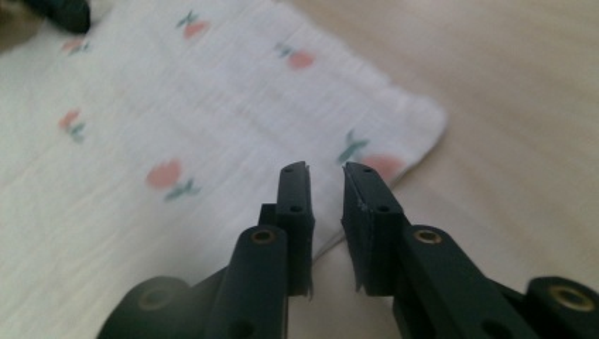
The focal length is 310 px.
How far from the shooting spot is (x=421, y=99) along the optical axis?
0.140 metres

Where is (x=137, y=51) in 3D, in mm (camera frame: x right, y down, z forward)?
(-108, -79, 204)

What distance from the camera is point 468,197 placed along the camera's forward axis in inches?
4.53

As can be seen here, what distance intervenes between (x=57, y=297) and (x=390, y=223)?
14.3 cm

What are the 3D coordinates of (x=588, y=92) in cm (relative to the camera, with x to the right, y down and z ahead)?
(11.9, -3.1, 12.5)

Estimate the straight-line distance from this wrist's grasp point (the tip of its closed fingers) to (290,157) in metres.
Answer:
0.032

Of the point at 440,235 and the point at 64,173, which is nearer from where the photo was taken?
the point at 440,235

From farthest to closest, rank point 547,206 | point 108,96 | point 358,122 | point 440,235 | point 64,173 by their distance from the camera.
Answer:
1. point 108,96
2. point 64,173
3. point 358,122
4. point 547,206
5. point 440,235

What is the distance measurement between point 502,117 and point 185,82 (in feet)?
0.531

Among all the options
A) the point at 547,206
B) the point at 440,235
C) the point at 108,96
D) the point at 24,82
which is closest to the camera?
the point at 440,235

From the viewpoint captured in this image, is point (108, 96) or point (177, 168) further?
point (108, 96)

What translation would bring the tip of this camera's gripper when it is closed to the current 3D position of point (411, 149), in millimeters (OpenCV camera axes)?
(39, -15, 17)

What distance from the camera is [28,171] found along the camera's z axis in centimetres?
17.0

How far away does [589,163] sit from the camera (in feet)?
0.368

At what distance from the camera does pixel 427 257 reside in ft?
0.202

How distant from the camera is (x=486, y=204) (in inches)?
4.44

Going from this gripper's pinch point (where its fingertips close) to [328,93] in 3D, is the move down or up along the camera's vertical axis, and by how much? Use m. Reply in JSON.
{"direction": "up", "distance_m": 0.044}

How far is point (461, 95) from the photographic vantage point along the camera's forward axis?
0.450 feet

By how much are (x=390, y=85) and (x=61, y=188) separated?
0.175 m

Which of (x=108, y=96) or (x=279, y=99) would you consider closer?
(x=279, y=99)

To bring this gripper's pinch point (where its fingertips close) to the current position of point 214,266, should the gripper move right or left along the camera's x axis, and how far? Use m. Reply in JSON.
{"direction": "left", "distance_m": 0.041}

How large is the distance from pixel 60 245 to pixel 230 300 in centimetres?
13.5

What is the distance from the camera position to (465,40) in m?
0.151

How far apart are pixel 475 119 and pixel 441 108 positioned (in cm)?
1.4

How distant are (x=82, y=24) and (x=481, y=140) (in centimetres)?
27.0

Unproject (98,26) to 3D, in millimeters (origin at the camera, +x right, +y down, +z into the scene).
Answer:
(-152, -108, 230)

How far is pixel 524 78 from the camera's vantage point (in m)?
0.135
